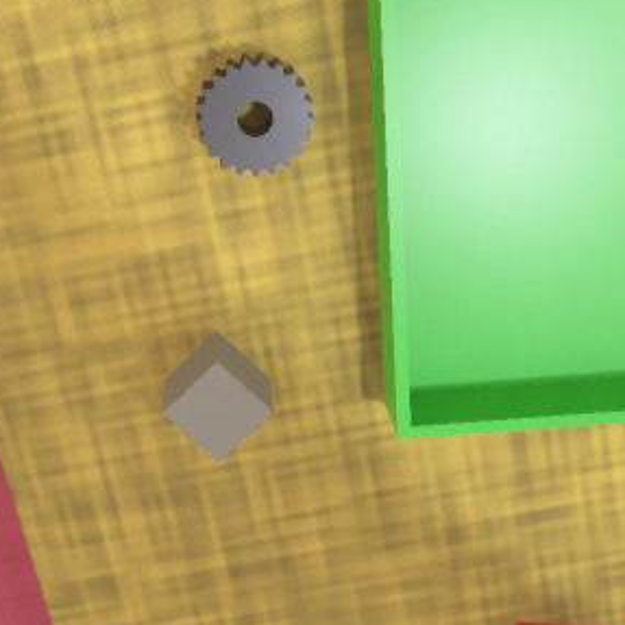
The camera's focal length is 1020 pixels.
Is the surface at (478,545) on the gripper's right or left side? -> Right
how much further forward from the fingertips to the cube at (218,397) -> About 19.1 centimeters
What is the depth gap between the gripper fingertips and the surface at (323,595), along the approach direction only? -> About 22.2 centimeters
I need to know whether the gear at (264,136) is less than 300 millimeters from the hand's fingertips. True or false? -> True
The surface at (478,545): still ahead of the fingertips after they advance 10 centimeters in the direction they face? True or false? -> True
